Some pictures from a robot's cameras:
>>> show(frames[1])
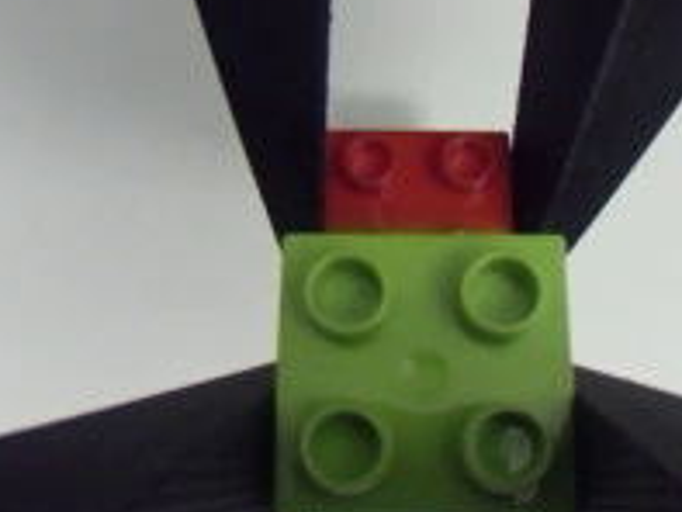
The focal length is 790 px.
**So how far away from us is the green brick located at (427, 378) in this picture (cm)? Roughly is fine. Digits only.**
8

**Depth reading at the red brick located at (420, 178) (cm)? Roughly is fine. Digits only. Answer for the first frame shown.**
13

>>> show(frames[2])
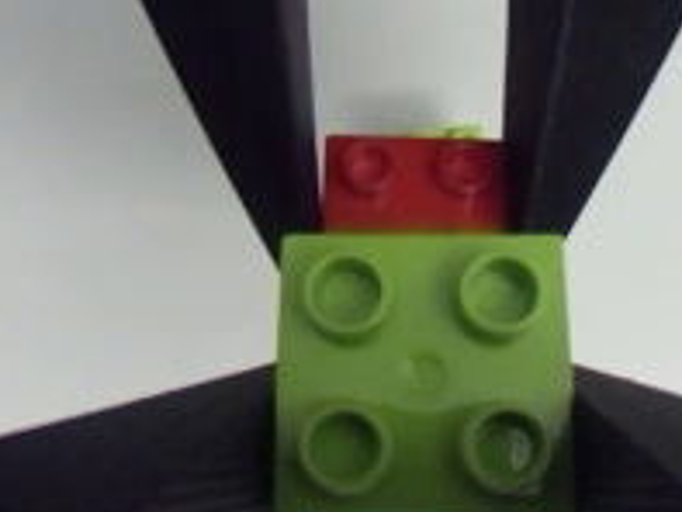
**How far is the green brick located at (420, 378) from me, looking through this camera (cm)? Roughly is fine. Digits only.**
8

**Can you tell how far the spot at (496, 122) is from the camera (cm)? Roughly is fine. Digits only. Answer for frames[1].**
29

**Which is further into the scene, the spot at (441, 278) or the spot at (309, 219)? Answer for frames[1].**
spot at (309, 219)

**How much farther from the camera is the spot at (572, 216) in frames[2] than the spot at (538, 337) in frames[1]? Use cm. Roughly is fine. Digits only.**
3

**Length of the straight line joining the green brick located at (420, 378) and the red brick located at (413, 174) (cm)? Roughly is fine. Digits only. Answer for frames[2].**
5

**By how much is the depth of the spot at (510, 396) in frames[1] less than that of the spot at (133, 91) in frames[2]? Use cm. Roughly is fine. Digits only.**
21

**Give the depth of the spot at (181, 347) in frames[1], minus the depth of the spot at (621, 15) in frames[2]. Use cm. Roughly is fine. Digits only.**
16

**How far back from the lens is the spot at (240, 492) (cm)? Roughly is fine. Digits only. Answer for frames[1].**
8

